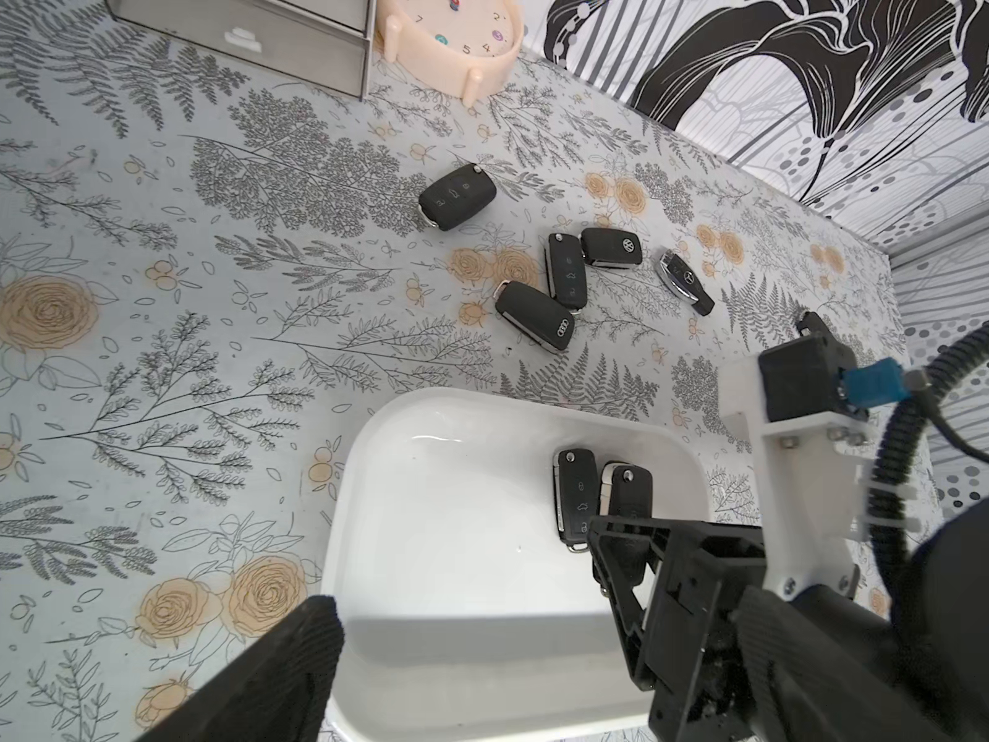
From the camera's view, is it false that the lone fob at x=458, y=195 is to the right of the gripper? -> yes
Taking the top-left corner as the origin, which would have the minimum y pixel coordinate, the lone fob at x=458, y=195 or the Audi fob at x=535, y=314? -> the lone fob
